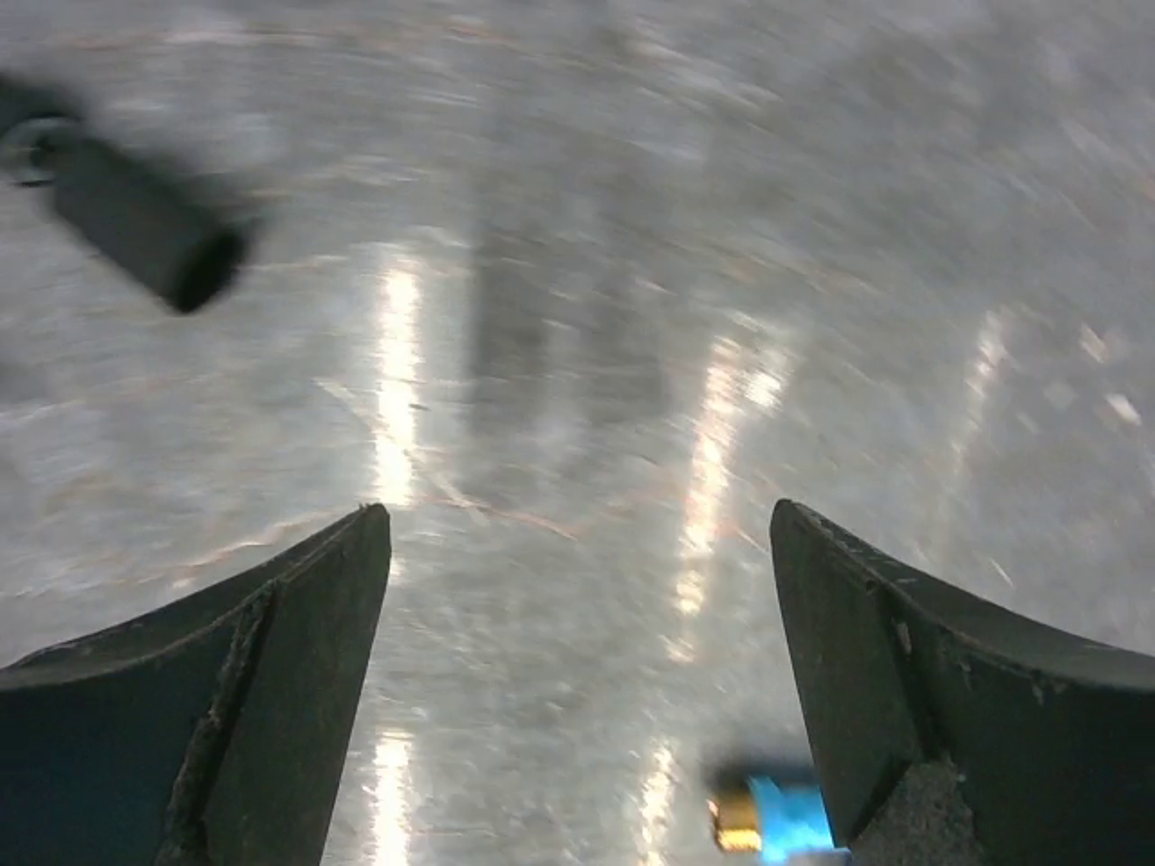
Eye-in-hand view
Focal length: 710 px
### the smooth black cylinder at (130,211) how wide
Maybe 27 mm.

